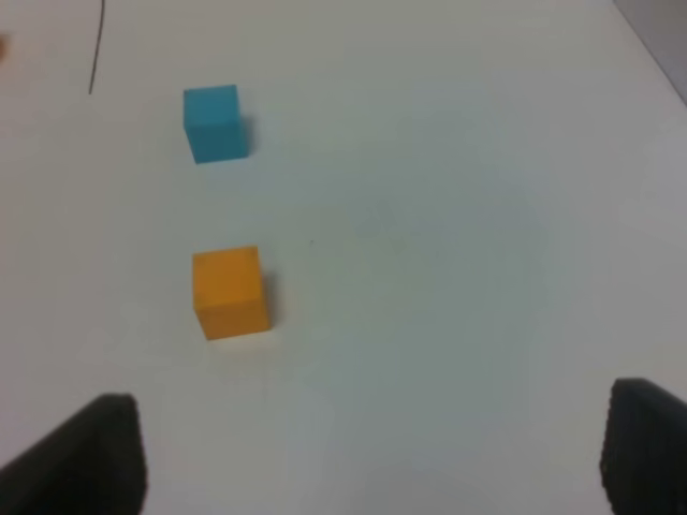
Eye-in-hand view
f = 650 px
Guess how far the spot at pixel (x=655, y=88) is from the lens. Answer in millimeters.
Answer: Approximately 553 millimeters
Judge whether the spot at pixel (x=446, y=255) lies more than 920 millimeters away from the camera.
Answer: Nope
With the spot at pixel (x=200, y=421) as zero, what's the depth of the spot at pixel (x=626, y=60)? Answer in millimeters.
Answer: Approximately 206 millimeters
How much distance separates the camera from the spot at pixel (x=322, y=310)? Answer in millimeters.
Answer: Approximately 419 millimeters
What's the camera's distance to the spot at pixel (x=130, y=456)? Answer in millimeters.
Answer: Approximately 113 millimeters
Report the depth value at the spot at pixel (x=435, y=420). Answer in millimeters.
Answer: Approximately 371 millimeters
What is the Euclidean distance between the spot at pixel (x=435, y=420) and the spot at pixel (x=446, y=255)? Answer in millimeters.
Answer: Approximately 121 millimeters
